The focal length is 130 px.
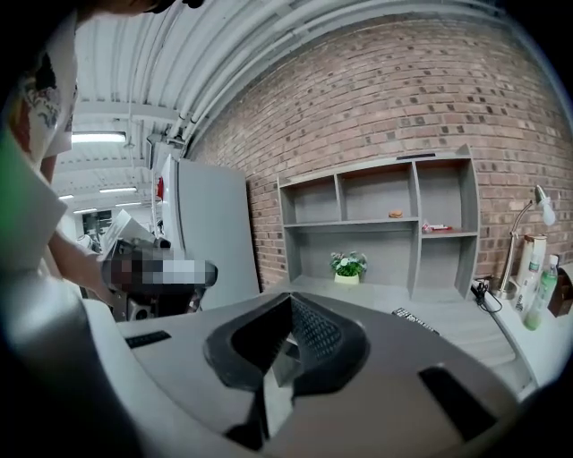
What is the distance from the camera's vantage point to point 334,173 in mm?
535

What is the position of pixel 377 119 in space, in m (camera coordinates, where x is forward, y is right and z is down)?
(0.491, 0.432, -0.536)

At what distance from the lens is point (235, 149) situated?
1149 millimetres

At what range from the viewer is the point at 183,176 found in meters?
0.638

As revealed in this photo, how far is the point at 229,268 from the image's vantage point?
2.884 ft

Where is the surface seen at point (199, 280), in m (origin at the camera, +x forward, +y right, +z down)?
(0.116, -0.090, 0.052)

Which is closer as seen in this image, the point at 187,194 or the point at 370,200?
the point at 370,200

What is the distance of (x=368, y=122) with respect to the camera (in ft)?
1.710

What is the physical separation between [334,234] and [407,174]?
45.4cm

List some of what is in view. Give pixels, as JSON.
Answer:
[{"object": "remote", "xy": [414, 319]}]

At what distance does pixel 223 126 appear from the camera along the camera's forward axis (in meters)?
1.260

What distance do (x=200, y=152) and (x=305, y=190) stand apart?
6.528ft

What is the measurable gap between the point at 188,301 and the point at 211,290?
2.604 feet

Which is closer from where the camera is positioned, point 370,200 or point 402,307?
point 402,307

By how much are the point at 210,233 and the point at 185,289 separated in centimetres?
77.1

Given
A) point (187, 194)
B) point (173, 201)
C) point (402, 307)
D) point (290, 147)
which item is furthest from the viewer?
point (290, 147)

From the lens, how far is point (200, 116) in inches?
48.11

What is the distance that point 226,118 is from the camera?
120.7 centimetres
